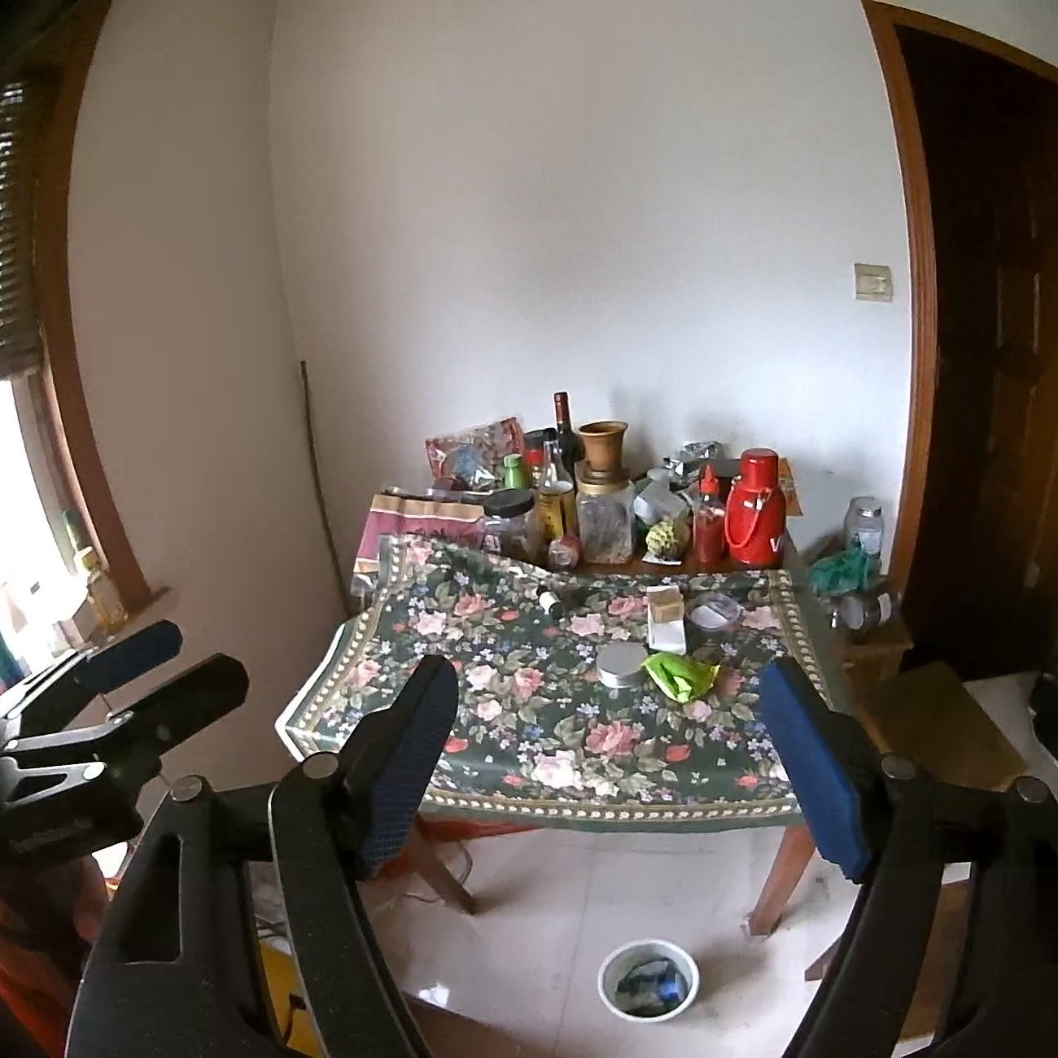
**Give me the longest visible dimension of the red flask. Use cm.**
19.6 centimeters.

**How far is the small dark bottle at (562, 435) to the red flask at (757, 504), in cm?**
39.0 centimeters.

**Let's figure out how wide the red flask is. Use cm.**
9.9 centimeters.

